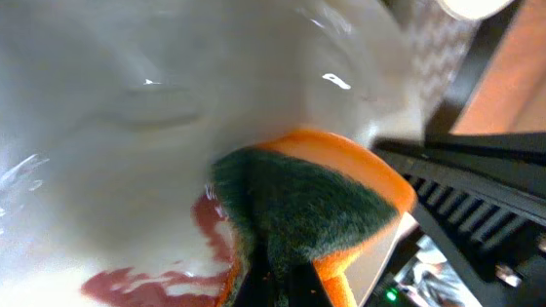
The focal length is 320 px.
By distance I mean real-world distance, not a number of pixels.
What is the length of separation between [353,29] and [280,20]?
0.110 feet

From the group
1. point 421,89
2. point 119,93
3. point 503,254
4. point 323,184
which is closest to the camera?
point 119,93

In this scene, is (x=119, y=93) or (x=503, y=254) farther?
(x=503, y=254)

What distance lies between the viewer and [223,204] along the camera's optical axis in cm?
8.7

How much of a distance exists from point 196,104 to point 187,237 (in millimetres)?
39

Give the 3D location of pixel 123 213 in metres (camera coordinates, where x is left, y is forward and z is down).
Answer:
(0.036, 0.078, 0.015)

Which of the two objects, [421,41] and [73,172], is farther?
[421,41]

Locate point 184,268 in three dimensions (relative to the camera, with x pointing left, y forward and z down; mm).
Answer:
(26, 96, 34)

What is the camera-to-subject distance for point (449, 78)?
0.198 m

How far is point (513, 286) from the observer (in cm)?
10.8

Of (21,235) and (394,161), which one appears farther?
(394,161)

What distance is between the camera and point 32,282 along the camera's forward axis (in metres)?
0.071

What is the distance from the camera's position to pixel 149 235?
84 millimetres

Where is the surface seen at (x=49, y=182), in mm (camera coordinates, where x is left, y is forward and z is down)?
(45, 65, 6)

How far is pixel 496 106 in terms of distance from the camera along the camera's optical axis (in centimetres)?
35.2

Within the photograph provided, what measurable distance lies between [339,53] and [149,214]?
0.074m

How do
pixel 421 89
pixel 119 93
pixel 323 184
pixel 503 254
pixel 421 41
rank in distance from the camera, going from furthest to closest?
pixel 421 89 → pixel 421 41 → pixel 503 254 → pixel 323 184 → pixel 119 93

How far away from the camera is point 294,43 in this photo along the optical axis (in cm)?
8.8

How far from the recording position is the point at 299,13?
8.5 centimetres

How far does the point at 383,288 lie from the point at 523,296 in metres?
0.306

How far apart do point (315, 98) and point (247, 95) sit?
0.027m

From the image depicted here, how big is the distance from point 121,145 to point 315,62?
0.059 metres

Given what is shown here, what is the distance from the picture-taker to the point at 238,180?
0.084m
